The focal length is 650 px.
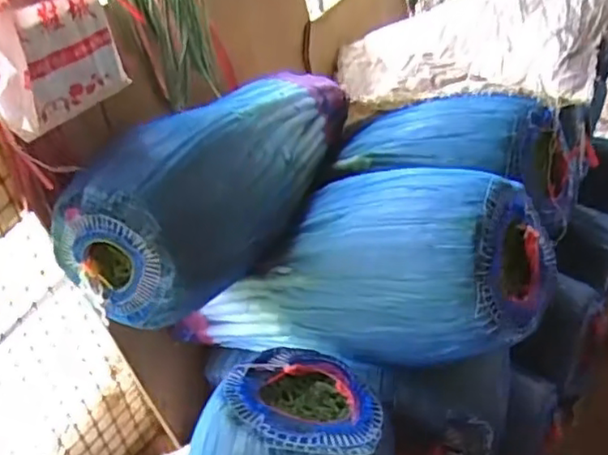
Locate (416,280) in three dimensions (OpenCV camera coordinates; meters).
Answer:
(0.147, 0.070, 0.852)

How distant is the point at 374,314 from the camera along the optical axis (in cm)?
89.4

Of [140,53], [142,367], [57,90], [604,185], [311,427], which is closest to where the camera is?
[311,427]

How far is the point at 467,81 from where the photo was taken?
116.7 cm

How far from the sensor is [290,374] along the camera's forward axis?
909mm

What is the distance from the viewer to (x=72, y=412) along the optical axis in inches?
47.20

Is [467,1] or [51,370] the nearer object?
[51,370]

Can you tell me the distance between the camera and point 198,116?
1.011 meters

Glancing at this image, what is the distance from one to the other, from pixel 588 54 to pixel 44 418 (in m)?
1.240

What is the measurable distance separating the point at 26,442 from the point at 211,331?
37.3 centimetres

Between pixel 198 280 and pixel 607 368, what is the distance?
3.082ft

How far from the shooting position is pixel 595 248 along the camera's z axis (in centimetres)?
148.6

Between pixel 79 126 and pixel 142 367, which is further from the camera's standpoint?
pixel 142 367

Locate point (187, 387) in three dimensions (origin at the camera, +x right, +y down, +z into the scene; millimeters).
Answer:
(-227, 313, 1258)

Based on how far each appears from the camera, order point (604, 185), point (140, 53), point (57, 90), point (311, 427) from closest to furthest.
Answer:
point (311, 427), point (57, 90), point (140, 53), point (604, 185)

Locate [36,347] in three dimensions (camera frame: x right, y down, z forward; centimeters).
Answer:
(-45.3, 20.4, 108.8)

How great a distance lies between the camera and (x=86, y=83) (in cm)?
96.8

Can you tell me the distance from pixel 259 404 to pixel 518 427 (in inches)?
26.63

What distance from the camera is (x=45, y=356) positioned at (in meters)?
1.111

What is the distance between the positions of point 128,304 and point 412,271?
0.413m

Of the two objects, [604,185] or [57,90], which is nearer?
[57,90]

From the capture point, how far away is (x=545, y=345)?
1.292m

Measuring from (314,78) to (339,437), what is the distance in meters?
0.696
